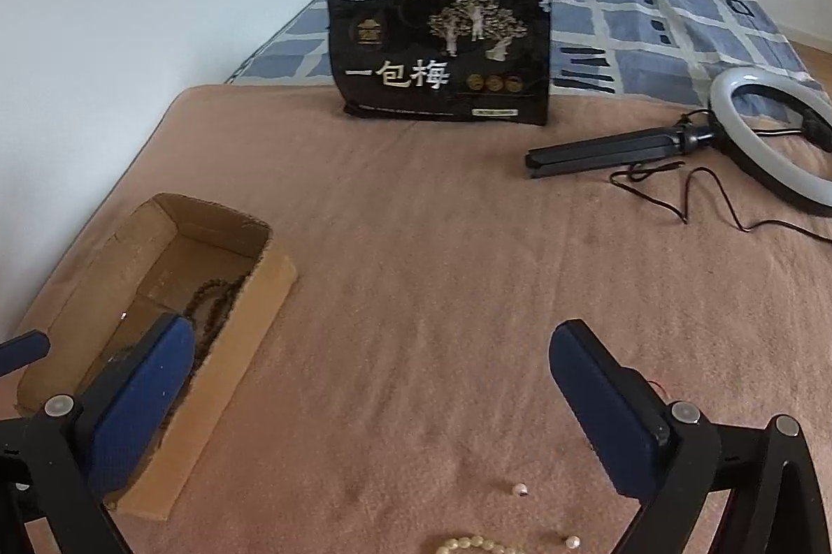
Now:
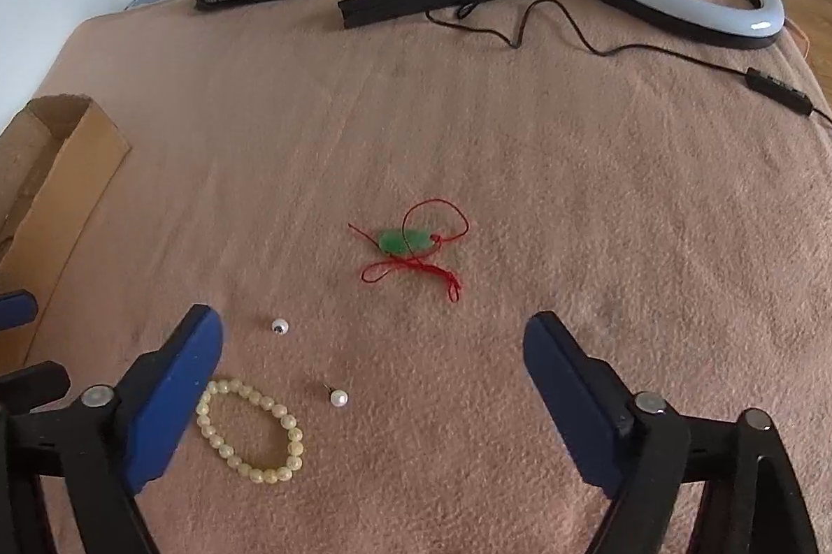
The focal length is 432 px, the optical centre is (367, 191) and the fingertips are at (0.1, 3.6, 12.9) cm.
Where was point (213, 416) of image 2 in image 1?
out of view
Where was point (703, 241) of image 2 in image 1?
[807, 399]
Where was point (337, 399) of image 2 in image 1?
[571, 543]
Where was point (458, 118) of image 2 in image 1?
[650, 296]
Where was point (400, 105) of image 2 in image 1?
[601, 278]
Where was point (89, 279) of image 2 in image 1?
[274, 425]
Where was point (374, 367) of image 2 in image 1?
[598, 516]
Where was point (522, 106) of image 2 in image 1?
[695, 286]
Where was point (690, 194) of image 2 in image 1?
[802, 362]
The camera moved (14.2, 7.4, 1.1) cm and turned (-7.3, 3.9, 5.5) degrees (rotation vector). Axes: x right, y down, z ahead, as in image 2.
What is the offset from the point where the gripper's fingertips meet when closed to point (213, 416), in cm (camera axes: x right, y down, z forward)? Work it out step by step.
In image 1: out of view, so can't triangulate
Depth by eye ≈ 20.3 cm
Right of the camera ≈ -8.4 cm
Down from the camera ≈ 12.4 cm
Offset = (right, down, depth) - fingertips = (-8.4, 12.4, 20.3) - (0.1, 3.6, 12.9) = (-8.5, 8.8, 7.4) cm
Between the fingers? no
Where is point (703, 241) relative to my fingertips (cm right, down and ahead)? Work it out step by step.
In image 1: (807, 399)
Lens distortion: too large to triangulate
Depth by eye ≈ 18.8 cm
Right of the camera ≈ 19.1 cm
Down from the camera ≈ 2.8 cm
Offset = (right, down, depth) - fingertips = (19.1, 2.8, 18.8) - (0.1, 3.6, 12.9) = (19.0, -0.8, 5.9) cm
Between the fingers? no
